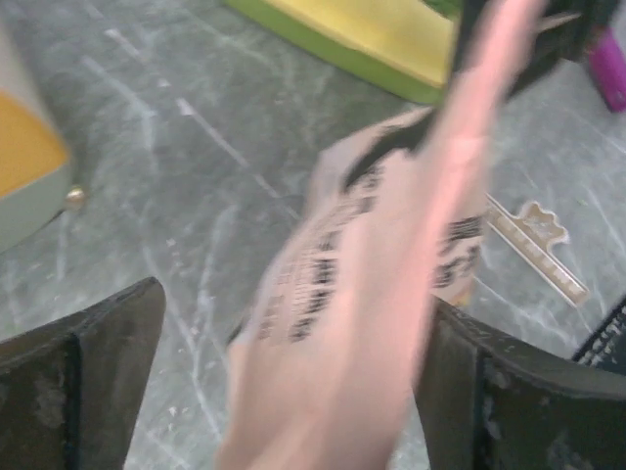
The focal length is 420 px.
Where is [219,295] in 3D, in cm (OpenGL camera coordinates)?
(-8.4, -5.4, -37.4)

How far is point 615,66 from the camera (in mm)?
425

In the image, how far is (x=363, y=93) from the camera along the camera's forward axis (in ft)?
1.42

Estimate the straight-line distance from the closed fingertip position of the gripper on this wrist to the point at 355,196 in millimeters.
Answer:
71

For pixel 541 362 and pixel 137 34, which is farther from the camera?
pixel 137 34

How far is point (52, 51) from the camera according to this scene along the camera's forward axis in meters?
0.42

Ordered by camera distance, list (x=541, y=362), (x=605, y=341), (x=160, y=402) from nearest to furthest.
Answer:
(x=541, y=362) < (x=160, y=402) < (x=605, y=341)

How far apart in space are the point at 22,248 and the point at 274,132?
0.844 ft

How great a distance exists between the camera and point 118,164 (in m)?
0.40

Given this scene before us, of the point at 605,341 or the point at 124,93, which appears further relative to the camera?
the point at 124,93

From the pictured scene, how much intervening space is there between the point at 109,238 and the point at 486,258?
35.0 centimetres

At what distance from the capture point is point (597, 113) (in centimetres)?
44.3

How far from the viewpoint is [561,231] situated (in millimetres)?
407

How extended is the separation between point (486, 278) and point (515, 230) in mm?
55

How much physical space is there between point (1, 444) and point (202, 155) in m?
0.36

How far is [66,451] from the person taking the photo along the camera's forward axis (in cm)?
8.6

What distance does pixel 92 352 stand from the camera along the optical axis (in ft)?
0.32

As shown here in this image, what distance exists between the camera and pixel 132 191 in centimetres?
39.2

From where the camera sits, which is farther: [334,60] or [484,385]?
[334,60]

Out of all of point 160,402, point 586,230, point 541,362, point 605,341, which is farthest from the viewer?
point 586,230

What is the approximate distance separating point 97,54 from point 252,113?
17.5 cm

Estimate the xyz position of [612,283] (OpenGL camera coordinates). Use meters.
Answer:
(0.279, -0.045, -0.400)

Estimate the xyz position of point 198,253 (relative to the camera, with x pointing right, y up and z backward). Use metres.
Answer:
(-0.105, -0.017, -0.382)

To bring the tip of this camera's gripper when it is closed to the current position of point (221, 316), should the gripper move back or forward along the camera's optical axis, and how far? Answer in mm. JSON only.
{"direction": "forward", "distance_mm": 221}

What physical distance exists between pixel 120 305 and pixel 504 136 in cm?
41.7

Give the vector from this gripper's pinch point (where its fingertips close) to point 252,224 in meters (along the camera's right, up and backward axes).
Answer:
(-0.045, 0.028, -0.243)

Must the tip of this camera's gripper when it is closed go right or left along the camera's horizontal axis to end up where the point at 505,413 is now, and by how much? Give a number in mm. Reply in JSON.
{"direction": "right", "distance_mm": 46}
